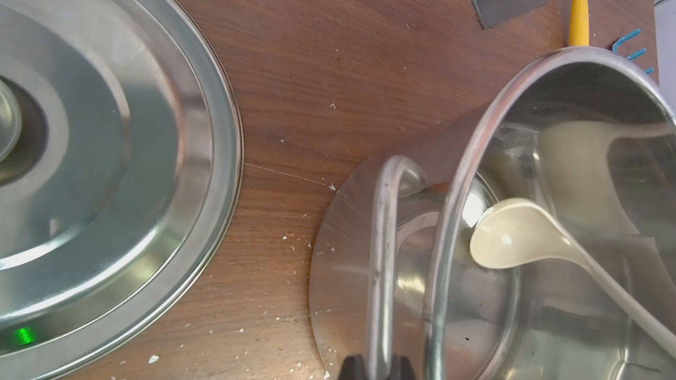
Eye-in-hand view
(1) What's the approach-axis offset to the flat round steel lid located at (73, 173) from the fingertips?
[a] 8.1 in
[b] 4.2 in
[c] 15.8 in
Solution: b
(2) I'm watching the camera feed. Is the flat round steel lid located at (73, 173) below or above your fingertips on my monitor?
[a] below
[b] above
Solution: b
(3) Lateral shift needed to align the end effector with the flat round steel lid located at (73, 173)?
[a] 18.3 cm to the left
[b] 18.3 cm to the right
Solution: a
